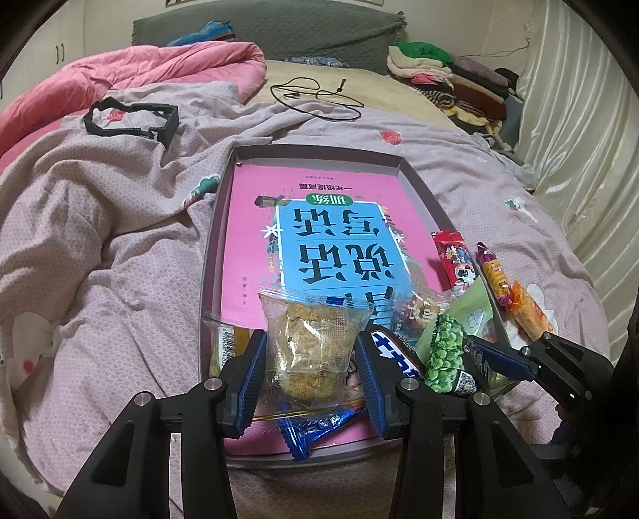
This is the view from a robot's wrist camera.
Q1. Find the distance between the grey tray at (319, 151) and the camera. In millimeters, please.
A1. 281 millimeters.

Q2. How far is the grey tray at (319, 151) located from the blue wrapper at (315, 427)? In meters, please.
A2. 0.288 meters.

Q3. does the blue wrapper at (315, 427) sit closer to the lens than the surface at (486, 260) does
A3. Yes.

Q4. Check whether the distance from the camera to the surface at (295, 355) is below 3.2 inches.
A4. No.

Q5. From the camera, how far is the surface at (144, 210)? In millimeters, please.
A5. 190 millimeters.

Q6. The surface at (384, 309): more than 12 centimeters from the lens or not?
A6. Yes.

